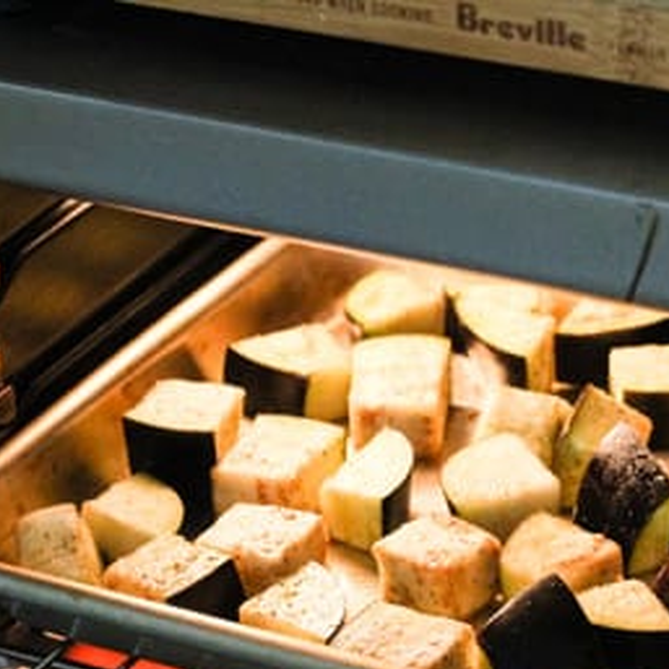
I want to know how far the eggplant cube with purple skin @ (628, 498) is from the camera. (Unit: feet)
4.0
